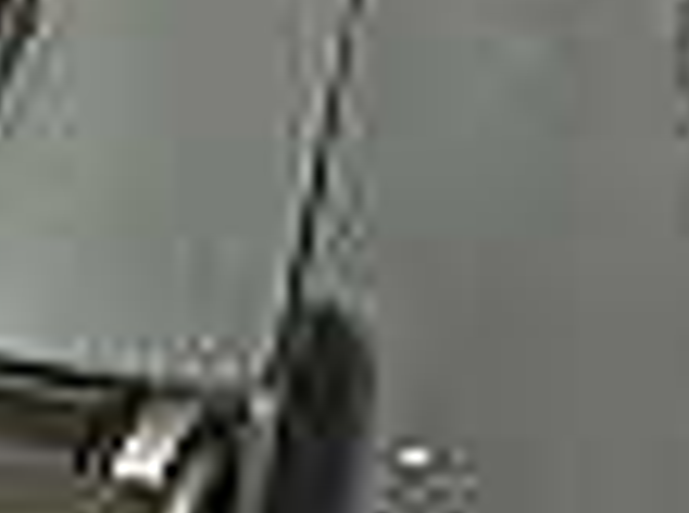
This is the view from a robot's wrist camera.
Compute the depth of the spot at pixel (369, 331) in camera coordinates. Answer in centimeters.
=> approx. 43.1 centimeters
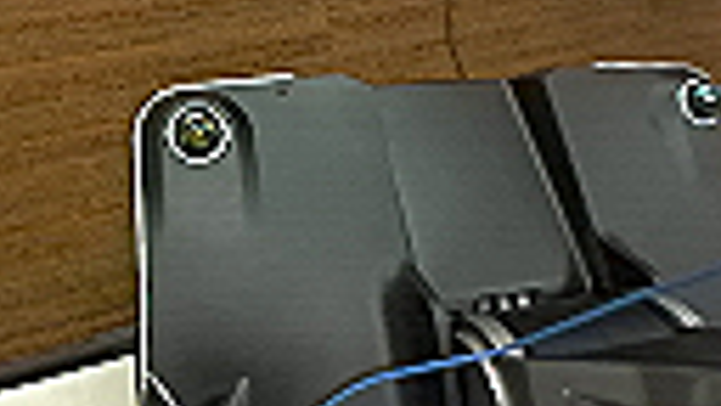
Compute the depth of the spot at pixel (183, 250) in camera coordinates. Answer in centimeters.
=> approx. 41.7 centimeters
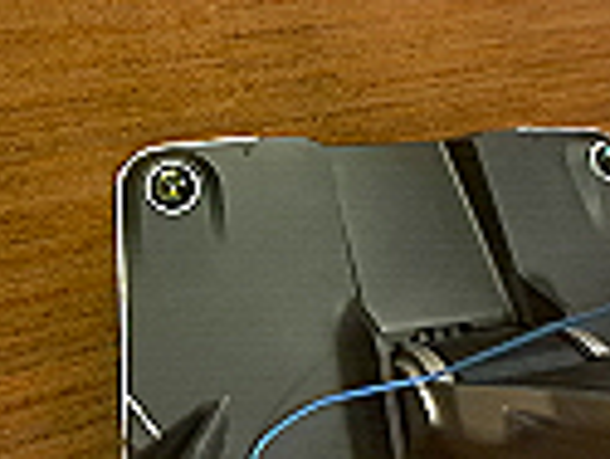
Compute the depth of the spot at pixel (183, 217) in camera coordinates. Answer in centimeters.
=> approx. 44.4 centimeters
